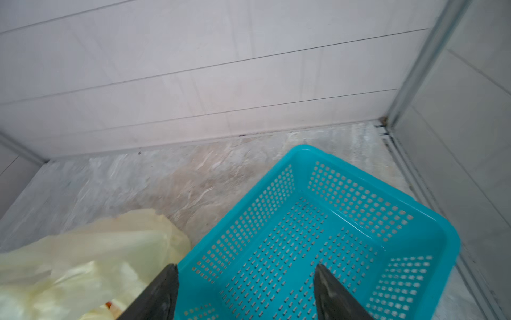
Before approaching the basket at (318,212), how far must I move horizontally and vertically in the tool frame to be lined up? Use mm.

The gripper should go 156 mm right and 163 mm down.

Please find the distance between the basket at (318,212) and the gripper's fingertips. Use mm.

331 mm from the fingertips.

